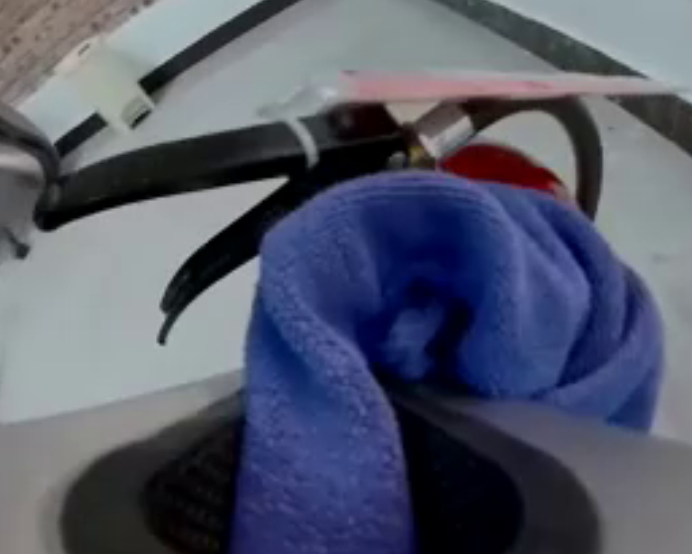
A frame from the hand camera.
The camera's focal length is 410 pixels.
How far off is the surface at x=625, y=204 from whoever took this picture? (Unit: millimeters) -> 519 mm.
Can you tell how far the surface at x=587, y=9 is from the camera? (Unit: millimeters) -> 501 mm.
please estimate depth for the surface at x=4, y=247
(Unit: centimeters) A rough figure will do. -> 153 cm.
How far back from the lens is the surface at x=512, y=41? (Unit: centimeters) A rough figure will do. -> 80 cm.
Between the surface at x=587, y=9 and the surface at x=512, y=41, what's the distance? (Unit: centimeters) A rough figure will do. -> 32 cm.
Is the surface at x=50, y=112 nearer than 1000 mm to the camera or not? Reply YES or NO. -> NO.
